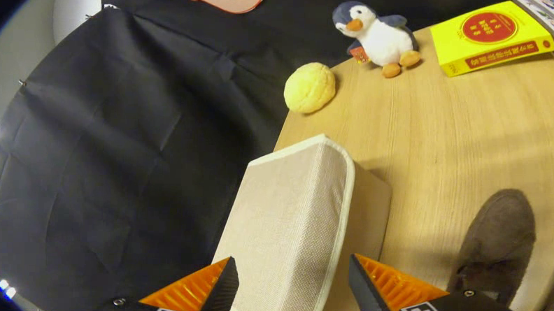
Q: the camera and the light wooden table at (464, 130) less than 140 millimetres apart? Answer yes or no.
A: No
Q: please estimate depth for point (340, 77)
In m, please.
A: 0.649 metres
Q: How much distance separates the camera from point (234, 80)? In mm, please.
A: 1057 millimetres
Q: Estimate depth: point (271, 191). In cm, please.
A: 29.5 centimetres
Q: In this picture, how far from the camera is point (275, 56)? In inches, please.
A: 40.0 inches
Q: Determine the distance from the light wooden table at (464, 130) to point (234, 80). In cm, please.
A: 100.6 centimetres
